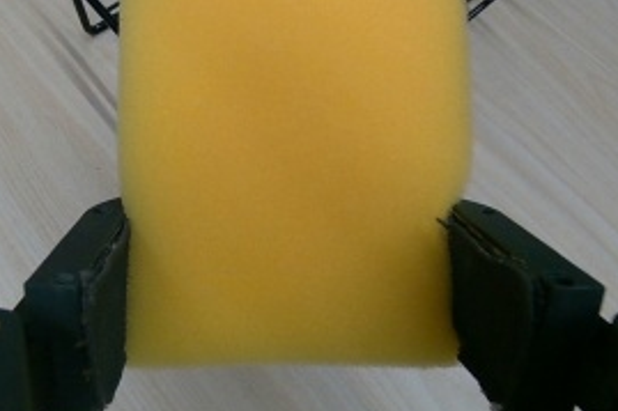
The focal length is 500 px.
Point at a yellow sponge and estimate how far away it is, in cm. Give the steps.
Pixel: (295, 70)
Edges: (120, 144), (469, 144)
Size in the image = 469 − 120 = 349 px
Actual size ≈ 6.7 cm
Distance from the camera = focal length × actual size ÷ size in the image = 500 × 6.7 ÷ 349 = 9.6 cm
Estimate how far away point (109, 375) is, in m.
0.079
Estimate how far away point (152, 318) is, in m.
0.092
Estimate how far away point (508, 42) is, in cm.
28.3
